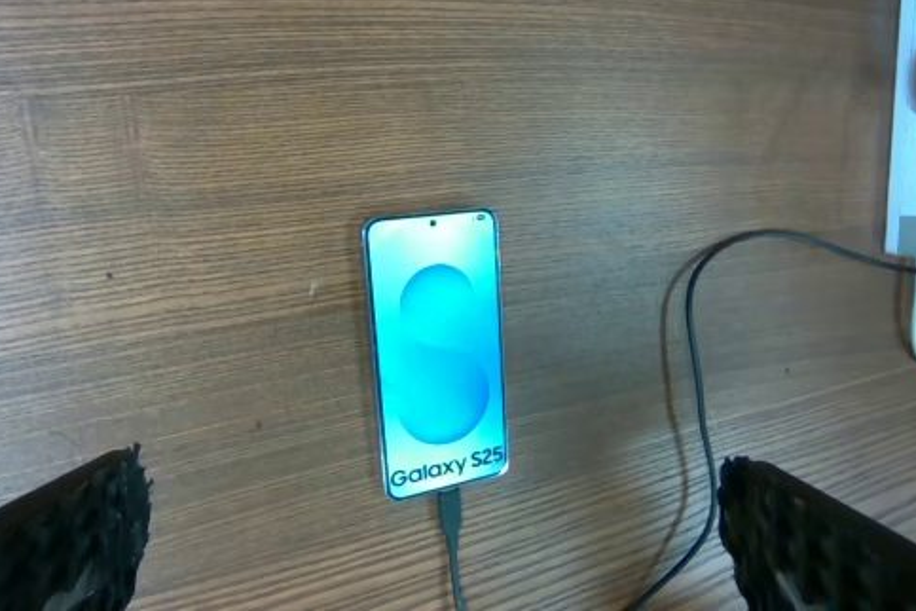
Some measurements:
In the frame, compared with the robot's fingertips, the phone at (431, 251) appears higher.
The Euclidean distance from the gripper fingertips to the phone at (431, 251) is 214 mm.
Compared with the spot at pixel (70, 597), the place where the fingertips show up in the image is higher.
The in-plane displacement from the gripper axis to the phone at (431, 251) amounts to 7 mm to the left and 53 mm down.
